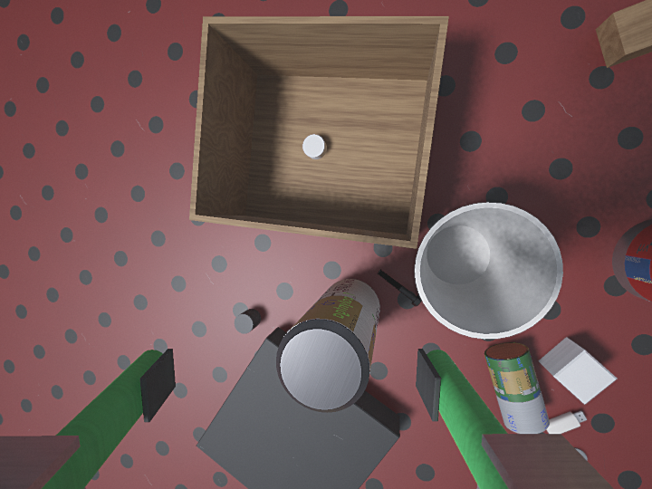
The camera is separated from the battery near column 517, row 388 by 25.7 cm.
From the spot at pixel column 471, row 272 to the spot at pixel column 107, row 186 it is 37.3 cm.
The battery near column 517, row 388 lies at a distance from the box near column 295, row 434 of about 18.9 cm.
By my estimate, the cup near column 488, row 271 is 27.6 cm from the camera.
Looking through the camera, the cap near column 247, row 321 is about 31.3 cm away.
The can near column 330, row 349 lies at roughly 17.9 cm from the camera.
The distance between the lens and the spot at pixel column 2, row 1 is 36.4 cm.
By my estimate, the bin near column 329, row 99 is 29.8 cm from the camera.
